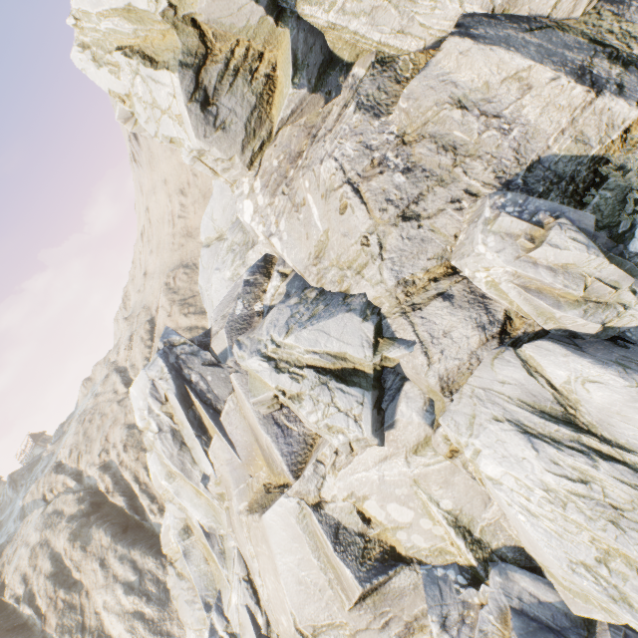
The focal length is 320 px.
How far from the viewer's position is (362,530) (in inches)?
416

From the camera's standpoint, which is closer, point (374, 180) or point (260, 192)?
point (374, 180)

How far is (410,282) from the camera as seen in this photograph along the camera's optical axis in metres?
9.93

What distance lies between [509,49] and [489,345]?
7.93 metres

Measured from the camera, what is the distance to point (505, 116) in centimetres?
881

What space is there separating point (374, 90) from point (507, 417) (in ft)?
35.6

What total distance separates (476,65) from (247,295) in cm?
1101

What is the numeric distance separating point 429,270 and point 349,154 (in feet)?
15.9

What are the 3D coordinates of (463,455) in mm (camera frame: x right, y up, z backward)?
(4180, -3949, -9258)

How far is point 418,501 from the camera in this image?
9.85 m

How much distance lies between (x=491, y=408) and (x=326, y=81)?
1208cm

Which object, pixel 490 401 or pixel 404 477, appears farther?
pixel 404 477

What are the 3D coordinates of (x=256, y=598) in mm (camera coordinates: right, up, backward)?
(-2567, -11519, -13141)

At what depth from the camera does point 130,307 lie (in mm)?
54531

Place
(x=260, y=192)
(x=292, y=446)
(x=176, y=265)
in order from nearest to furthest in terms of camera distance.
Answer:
(x=292, y=446) → (x=260, y=192) → (x=176, y=265)

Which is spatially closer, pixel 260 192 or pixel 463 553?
pixel 463 553

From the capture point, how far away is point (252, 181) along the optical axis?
553 inches

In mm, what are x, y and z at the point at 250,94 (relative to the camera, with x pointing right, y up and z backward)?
(-2590, 8528, -12102)

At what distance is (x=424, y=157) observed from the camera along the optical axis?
388 inches

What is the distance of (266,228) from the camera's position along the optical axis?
536 inches

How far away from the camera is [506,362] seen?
8609 millimetres

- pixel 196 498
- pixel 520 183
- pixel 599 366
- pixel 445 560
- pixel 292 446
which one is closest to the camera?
pixel 599 366

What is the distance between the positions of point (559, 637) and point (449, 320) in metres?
8.18
